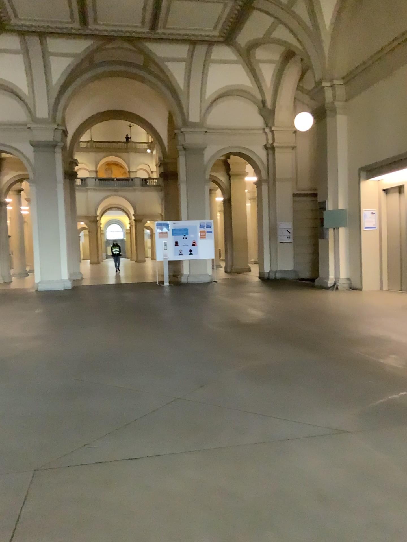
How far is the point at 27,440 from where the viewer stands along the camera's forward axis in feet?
8.07

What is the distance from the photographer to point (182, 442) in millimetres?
2365

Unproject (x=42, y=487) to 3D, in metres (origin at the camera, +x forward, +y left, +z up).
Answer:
(1.97, 0.70, -0.97)

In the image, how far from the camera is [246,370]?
12.2ft

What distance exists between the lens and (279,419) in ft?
8.69

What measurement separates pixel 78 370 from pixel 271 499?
244cm

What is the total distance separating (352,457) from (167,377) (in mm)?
1757

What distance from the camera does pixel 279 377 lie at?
351 cm

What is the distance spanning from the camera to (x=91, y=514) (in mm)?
1750

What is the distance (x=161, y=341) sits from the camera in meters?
4.87

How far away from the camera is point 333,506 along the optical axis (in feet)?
5.77

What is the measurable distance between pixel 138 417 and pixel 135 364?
1.26 m

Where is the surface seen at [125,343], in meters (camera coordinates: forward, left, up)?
(4.82, 0.83, -0.83)

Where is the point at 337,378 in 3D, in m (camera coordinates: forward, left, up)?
(3.40, -1.01, -0.86)

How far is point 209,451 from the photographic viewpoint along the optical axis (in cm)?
226

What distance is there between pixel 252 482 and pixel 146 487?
46 cm
